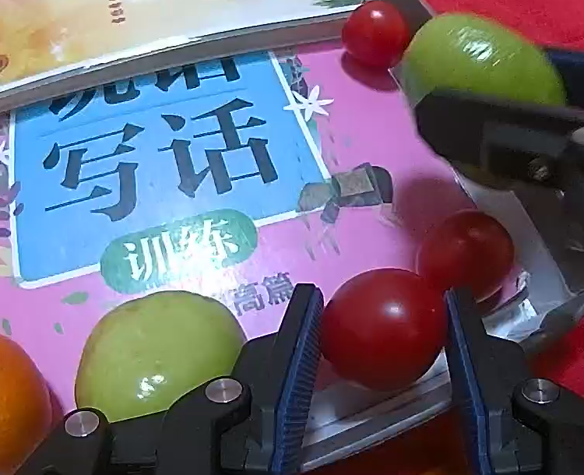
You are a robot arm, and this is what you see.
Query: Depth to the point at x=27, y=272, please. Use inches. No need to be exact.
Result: 5 inches
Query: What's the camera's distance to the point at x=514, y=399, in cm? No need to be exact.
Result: 7 centimetres
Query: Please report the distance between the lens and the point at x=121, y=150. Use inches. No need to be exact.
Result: 6 inches
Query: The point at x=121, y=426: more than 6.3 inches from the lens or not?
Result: no
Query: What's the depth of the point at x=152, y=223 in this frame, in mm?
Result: 152 millimetres
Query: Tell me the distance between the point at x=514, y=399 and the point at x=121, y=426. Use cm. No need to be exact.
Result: 7 centimetres
